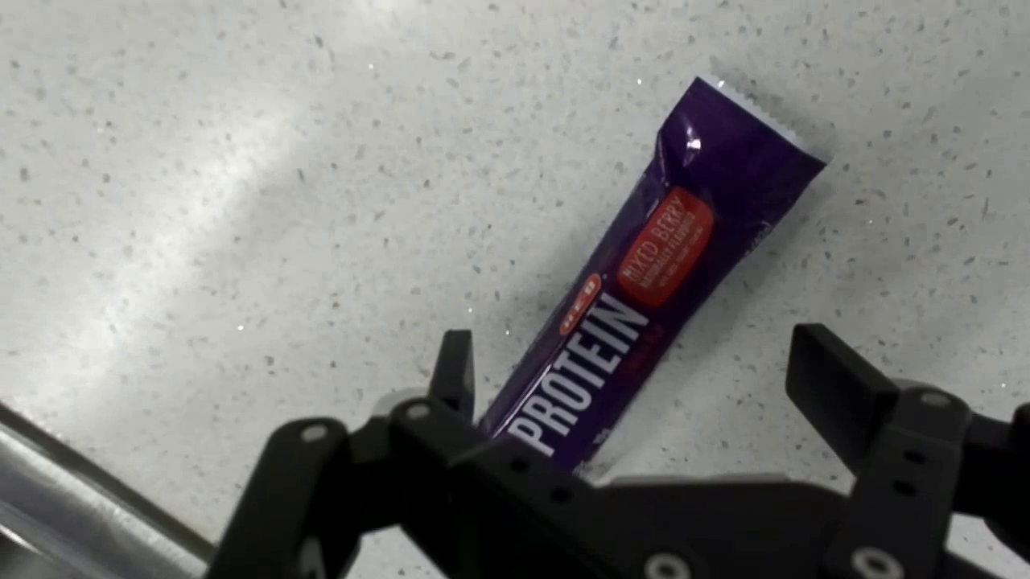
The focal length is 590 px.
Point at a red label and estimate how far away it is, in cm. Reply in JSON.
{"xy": [670, 244], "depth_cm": 17.5}
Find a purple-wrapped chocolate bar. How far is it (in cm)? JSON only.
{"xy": [731, 171], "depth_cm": 17.3}
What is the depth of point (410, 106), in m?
0.180
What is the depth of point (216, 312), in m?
0.196
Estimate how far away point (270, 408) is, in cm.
20.6
